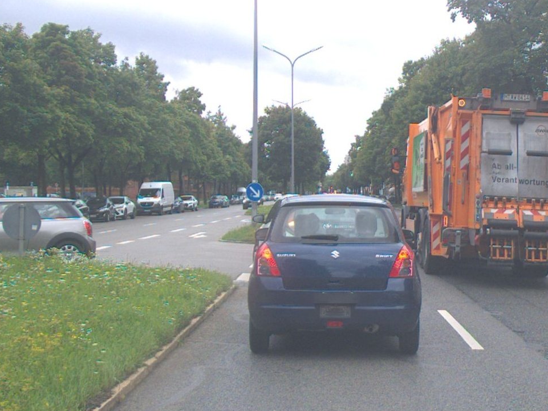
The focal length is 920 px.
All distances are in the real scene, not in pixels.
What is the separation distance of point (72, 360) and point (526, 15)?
34719 mm

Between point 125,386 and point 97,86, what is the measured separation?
50683 mm

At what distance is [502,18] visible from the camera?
124ft

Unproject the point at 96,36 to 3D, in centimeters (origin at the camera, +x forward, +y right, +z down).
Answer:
(6154, -1152, -1051)

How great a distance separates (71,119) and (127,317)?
1776 inches

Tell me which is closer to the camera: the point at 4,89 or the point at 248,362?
the point at 248,362

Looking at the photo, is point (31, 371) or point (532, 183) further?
point (532, 183)

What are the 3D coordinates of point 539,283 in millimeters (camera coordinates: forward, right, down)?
(16178, 4754, 1343)

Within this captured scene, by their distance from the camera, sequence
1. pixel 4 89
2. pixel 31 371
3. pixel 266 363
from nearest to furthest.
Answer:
pixel 31 371, pixel 266 363, pixel 4 89

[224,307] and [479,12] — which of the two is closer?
[224,307]

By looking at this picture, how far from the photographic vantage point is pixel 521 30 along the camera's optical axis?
36.6 meters

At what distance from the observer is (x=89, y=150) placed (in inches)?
2488

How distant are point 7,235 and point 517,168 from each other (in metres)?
9.55

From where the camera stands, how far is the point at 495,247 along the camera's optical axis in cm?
1572

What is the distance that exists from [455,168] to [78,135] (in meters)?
41.0

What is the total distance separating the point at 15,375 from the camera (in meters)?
6.31

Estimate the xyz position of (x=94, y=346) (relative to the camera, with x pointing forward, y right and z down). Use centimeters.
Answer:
(742, -140, 105)

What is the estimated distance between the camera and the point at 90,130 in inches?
2219

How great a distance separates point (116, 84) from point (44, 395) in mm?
59119

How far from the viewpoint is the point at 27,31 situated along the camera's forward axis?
47.0 metres

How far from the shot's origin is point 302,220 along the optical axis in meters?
8.90

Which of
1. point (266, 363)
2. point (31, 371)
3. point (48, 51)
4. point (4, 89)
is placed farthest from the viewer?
point (48, 51)

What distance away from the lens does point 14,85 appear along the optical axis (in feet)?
148
